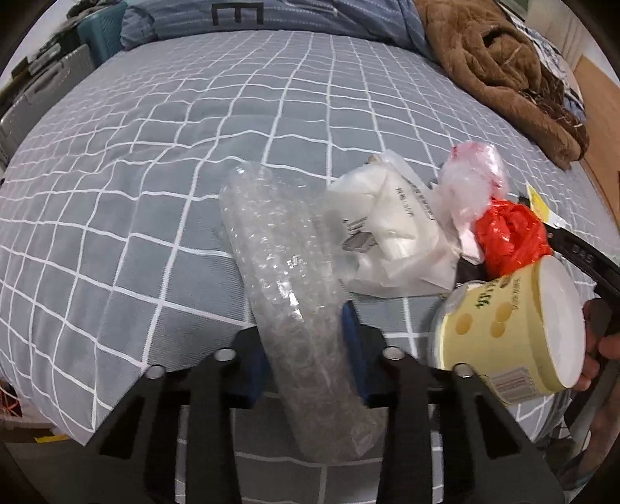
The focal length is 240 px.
What distance separates point (174, 262) from the camera in inches? Answer in JSON.
=> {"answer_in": 4.9}
Let me know the depth of point (340, 145). In inches, please. Answer in JSON.
=> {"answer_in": 7.3}
Let me check the distance from point (407, 245) to point (128, 335). In inches, please. Answer in JSON.
=> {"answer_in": 6.3}
For this image, determine the depth of point (437, 280). In inches, please. Answer in JSON.
=> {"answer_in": 5.2}
between point (407, 245) and point (304, 299) which is further from camera
Answer in JSON.
=> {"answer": "point (407, 245)"}
What's the camera's distance to point (237, 356) in inches? Answer in JSON.
=> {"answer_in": 3.0}
